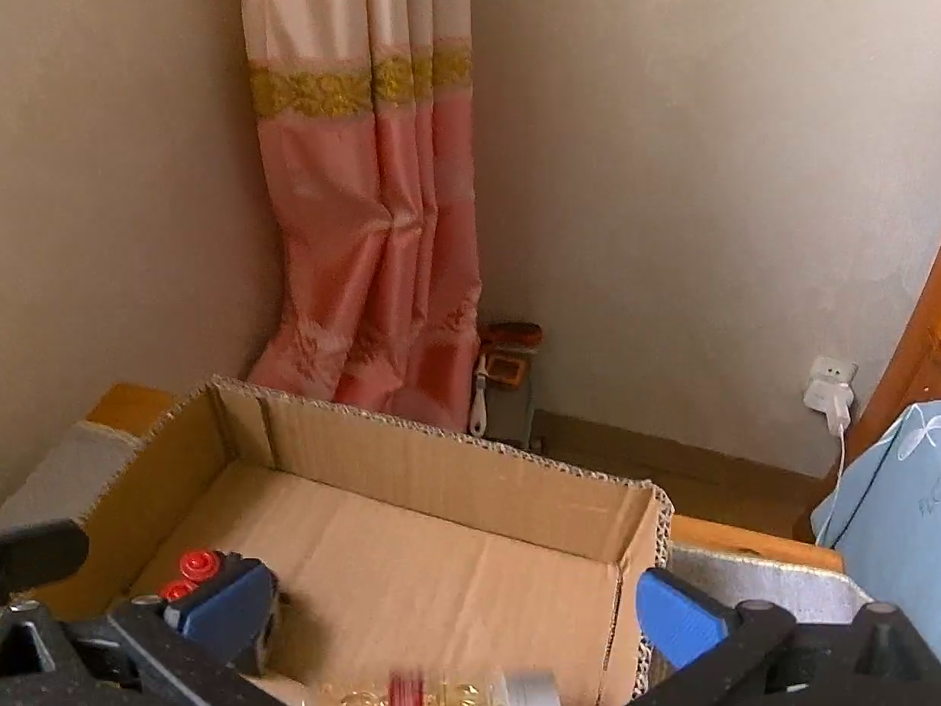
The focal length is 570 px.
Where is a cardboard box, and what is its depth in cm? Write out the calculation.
Location: (414, 545)
Endpoints: (331, 681), (398, 418)
Apparent size = √((398 − 331)² + (681 − 418)²) = 271 px
Real size ≈ 12.9 cm
Distance from the camera = focal length × real size / apparent size = 570 × 12.9 / 271 = 27.1 cm
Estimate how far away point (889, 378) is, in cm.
67.5
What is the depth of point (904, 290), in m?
0.680
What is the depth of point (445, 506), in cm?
29.7
